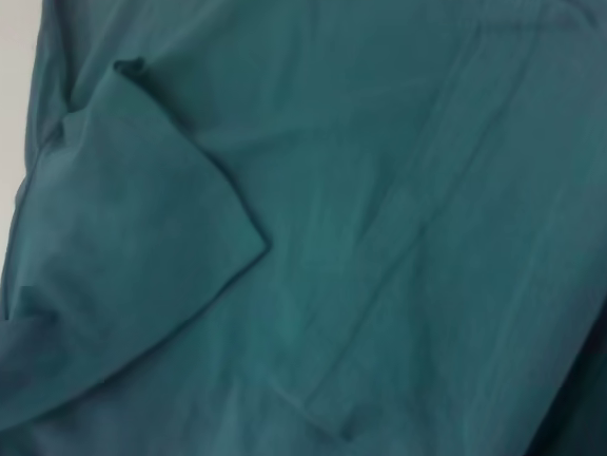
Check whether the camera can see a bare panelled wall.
no

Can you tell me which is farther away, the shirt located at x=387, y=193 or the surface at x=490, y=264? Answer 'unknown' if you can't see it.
the shirt located at x=387, y=193

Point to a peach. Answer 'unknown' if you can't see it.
unknown

